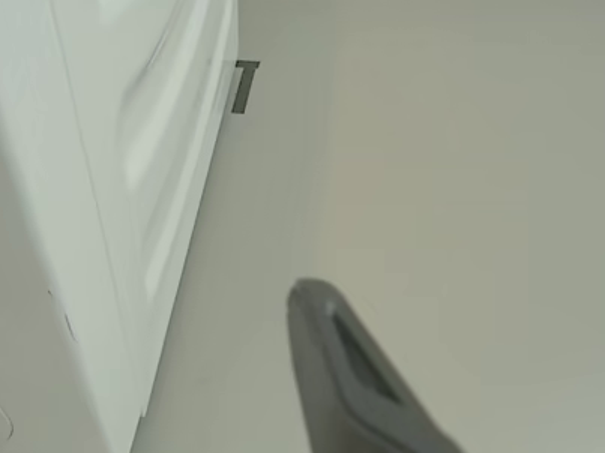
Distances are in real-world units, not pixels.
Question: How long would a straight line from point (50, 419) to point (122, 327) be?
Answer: 2.4 in

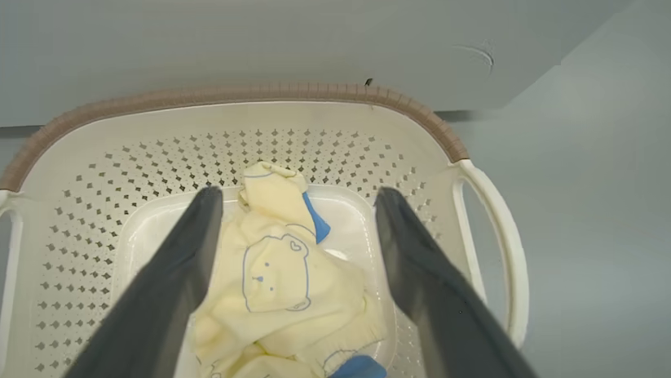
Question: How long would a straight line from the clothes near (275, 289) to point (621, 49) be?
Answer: 20.7 in

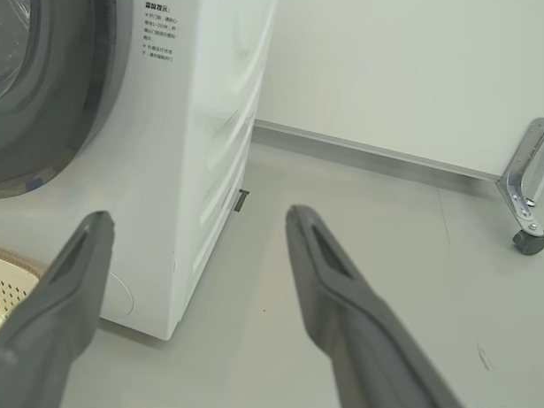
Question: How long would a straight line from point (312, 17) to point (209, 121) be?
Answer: 23.2 in

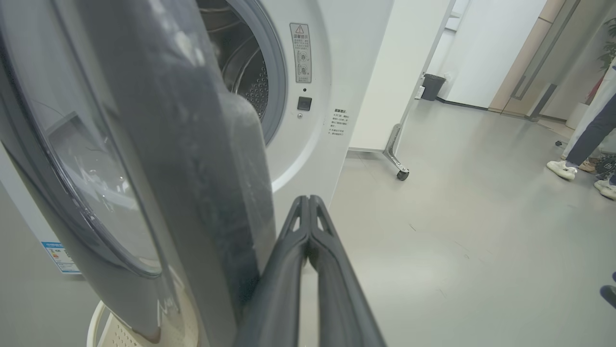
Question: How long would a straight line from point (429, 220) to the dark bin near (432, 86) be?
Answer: 104.6 in

